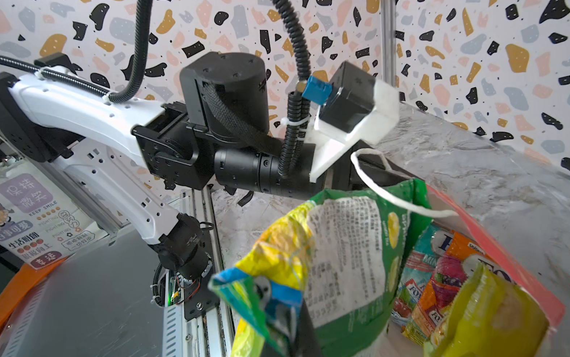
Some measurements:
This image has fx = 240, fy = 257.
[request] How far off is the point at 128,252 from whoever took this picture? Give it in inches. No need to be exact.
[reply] 27
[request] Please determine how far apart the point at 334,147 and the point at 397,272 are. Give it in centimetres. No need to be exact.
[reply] 10
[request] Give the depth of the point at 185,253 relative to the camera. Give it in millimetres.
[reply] 472
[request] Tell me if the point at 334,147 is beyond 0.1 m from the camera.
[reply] Yes.
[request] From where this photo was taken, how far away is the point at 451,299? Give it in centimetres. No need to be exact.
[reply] 29
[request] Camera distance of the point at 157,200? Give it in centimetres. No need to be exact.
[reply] 45
